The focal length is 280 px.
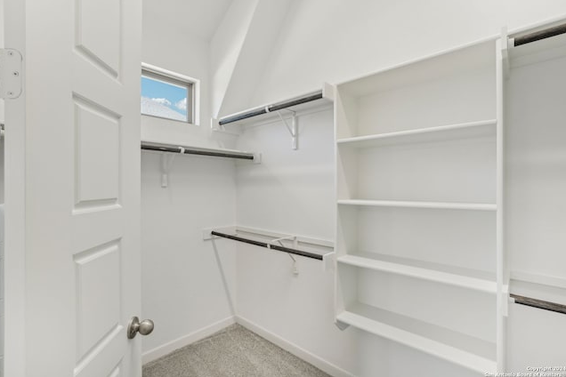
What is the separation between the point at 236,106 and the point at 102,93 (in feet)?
5.47

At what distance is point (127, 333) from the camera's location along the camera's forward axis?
3.06ft

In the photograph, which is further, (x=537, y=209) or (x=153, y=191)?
(x=153, y=191)

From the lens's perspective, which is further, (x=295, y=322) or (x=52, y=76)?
(x=295, y=322)

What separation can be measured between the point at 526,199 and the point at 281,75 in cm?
175

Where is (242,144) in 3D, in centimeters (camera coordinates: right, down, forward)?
(-38, -41, 258)

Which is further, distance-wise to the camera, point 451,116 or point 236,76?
point 236,76

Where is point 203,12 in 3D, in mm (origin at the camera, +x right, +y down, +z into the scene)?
(-638, -1410, 2212)

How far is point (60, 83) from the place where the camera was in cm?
62

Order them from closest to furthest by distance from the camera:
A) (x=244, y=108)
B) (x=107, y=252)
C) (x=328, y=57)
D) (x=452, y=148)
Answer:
1. (x=107, y=252)
2. (x=452, y=148)
3. (x=328, y=57)
4. (x=244, y=108)

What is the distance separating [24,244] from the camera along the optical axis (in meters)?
0.55

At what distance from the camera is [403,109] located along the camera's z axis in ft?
5.20

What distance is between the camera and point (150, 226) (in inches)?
83.3

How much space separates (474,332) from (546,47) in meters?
1.30

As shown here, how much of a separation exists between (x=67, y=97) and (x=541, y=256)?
1.78 metres

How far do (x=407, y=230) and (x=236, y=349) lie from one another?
1645 mm

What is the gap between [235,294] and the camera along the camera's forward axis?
266 centimetres

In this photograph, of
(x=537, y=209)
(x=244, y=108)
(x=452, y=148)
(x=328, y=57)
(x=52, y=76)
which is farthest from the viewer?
(x=244, y=108)

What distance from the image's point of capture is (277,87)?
2.24m

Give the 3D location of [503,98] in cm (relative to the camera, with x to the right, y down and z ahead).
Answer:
(85, -35, 106)

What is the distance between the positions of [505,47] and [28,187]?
1.49 meters

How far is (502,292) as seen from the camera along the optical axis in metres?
1.04

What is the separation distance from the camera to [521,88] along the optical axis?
122 cm
